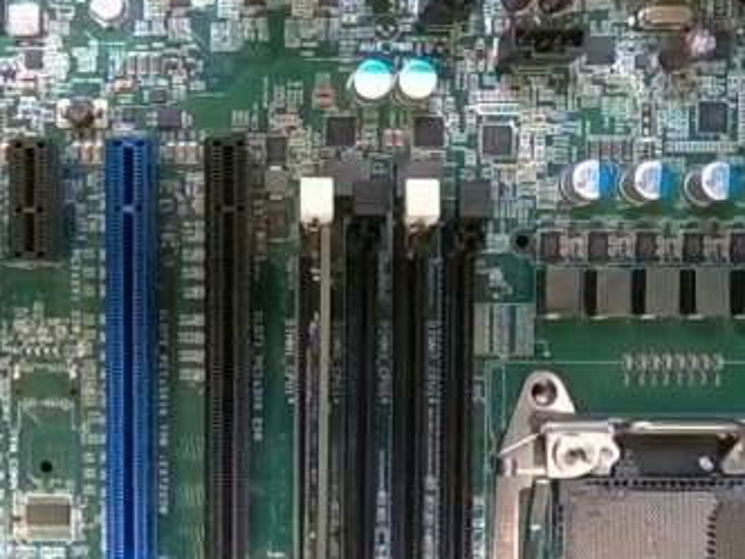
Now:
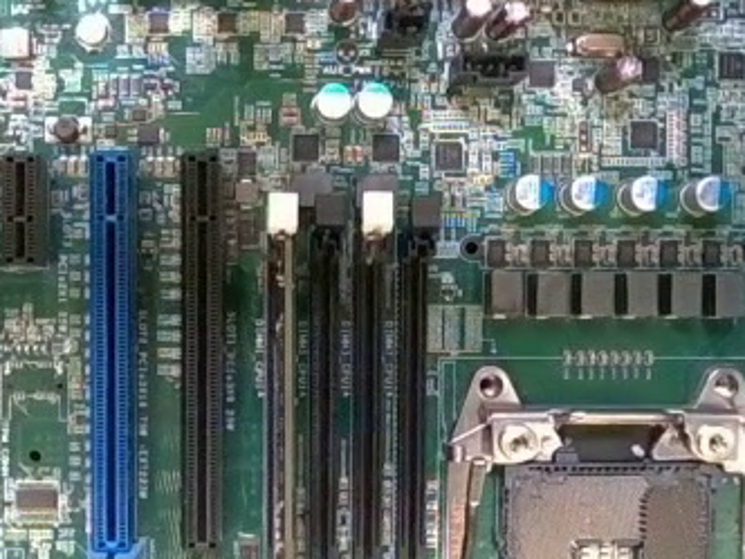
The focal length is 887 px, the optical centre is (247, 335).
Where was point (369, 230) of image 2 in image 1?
[412, 221]
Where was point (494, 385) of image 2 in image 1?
[547, 391]
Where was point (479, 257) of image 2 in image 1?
[530, 251]
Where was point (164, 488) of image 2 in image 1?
[187, 503]
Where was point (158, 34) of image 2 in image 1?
[179, 9]
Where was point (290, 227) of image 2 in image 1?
[325, 217]
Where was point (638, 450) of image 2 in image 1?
[706, 463]
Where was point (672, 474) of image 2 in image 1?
[744, 490]
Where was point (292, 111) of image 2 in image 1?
[326, 92]
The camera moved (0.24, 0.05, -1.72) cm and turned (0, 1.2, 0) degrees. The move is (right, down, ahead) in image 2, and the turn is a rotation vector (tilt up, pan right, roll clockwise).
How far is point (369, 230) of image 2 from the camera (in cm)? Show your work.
Match in image 1: (412, 221)
Lens distortion: small
With the camera's turn undone = (412, 221) rotated by (0, -1.2, 0) degrees = (393, 221)
Disparity in x = 393 - 369 = 24 px
Pixels from centre = 393 - 247 = 146 px
Depth = (focal length · move right - pixels from centre · move ahead) / disparity = (887 · 0.24 - 146 · (-1.72)) / 24 = (212.88 - (-251.12)) / 24 = 464 / 24 = 19.3 cm
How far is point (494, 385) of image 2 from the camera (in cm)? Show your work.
Match in image 1: (547, 391)
Lens distortion: small
With the camera's turn undone = (547, 391) rotated by (0, -1.2, 0) degrees = (526, 391)
Disparity in x = 526 - 494 = 32 px
Pixels from centre = 526 - 247 = 279 px
Depth = (focal length · move right - pixels from centre · move ahead) / disparity = (887 · 0.24 - 279 · (-1.72)) / 32 = (212.88 - (-479.88)) / 32 = 692.76 / 32 = 21.6 cm
